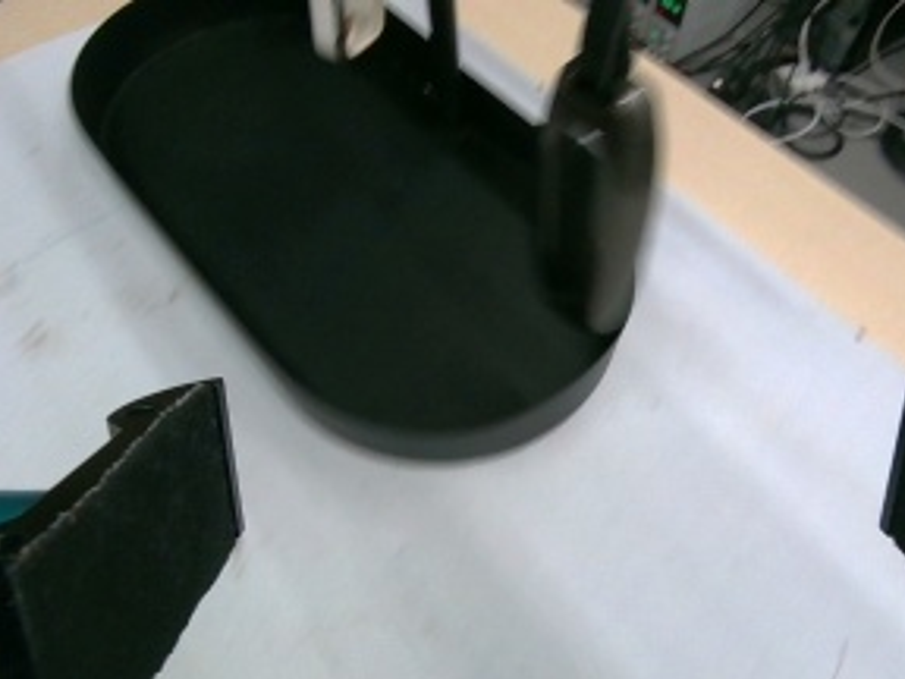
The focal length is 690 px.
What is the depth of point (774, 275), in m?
0.301
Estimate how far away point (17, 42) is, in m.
0.388
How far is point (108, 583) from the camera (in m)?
0.067
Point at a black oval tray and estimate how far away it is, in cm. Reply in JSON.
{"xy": [340, 205], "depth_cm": 31.0}
